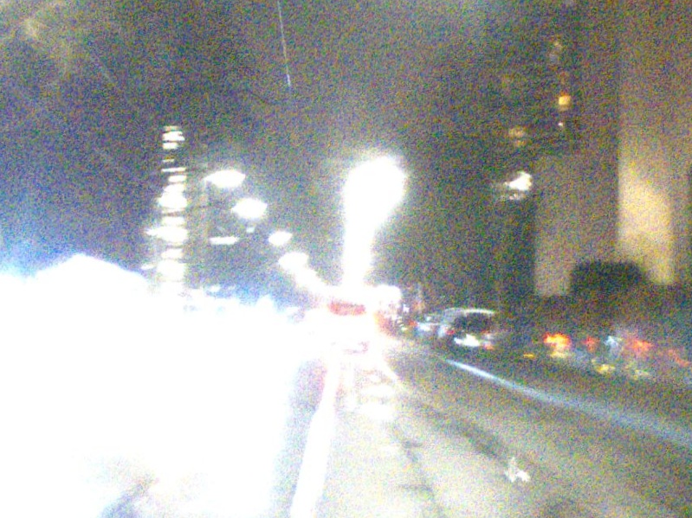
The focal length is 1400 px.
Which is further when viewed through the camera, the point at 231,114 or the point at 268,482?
the point at 231,114

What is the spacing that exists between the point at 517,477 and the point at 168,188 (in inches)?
2043

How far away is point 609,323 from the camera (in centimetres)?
3553

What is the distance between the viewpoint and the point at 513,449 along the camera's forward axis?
15.2 meters

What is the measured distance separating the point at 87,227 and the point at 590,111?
33816mm

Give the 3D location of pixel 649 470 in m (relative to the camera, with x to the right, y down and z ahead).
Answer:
(2.92, 1.94, 13.41)

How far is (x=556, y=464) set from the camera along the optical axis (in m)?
13.9

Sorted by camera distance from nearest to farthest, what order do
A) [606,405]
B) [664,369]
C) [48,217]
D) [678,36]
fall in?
[606,405] → [664,369] → [48,217] → [678,36]

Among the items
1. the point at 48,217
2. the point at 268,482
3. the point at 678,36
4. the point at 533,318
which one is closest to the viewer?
the point at 268,482

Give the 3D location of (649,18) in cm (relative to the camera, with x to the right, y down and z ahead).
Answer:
(1331, -1003, 6163)

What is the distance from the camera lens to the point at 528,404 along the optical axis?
2231cm

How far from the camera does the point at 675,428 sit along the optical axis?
58.1ft

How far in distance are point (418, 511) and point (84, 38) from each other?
23302 millimetres

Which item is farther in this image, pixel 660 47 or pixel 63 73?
pixel 660 47

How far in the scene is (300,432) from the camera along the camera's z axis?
1701 cm

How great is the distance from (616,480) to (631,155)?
50414mm

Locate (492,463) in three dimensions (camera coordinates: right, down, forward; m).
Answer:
(1.46, 1.95, 13.90)

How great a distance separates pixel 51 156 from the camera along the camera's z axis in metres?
50.9

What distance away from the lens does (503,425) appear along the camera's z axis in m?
17.9

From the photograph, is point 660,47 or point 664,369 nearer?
point 664,369

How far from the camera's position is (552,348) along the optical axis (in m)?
42.4

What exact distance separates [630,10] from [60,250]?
27.3 m

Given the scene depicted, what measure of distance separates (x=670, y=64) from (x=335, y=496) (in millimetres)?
45705
